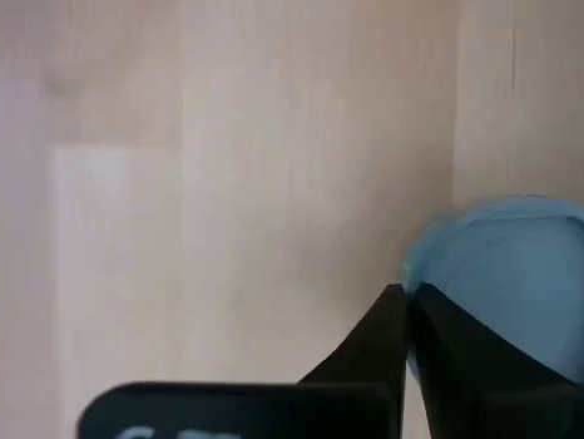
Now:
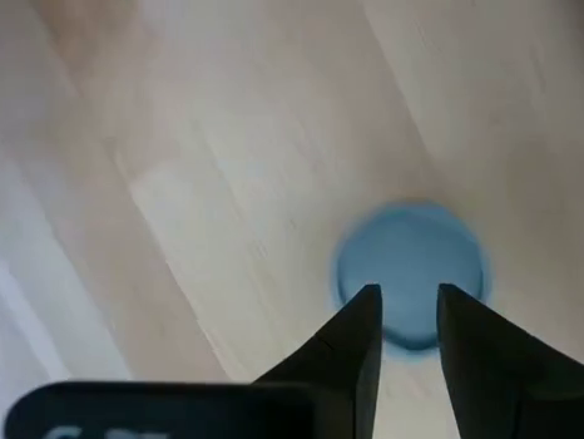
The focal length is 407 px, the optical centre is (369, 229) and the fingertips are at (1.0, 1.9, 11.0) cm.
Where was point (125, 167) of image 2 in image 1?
[61, 128]
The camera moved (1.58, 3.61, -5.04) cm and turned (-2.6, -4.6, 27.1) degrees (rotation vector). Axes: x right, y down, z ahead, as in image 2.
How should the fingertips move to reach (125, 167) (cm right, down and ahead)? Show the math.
In image 1: (61, 128)
Lens distortion: small
With the camera's turn undone = (61, 128) rotated by (2.6, 4.6, -27.1) degrees = (92, 252)
Parallax in y = 252 - 167 = 85 px
Pixels from centre = 252 - 229 = 23 px
Depth = (focal length * move down - pixels from centre * move ahead) / parallax = (407 * 3.61 - 23 * (-5.04)) / 85 = (1469.27 - (-115.92)) / 85 = 1585.19 / 85 = 18.6 cm
Right of the camera = (x - centre x) * depth / focal length = (125 - 369) * 18.6 / 407 = -11.2 cm
Down from the camera = (y - centre y) * depth / focal length = (167 - 229) * 18.6 / 407 = -2.8 cm
From the fingertips = (right, down, depth) - fingertips = (-11.2, -2.8, 18.6) - (1.0, 1.9, 11.0) = (-12.2, -4.7, 7.6) cm
Would closing now pinch that exact spot? no
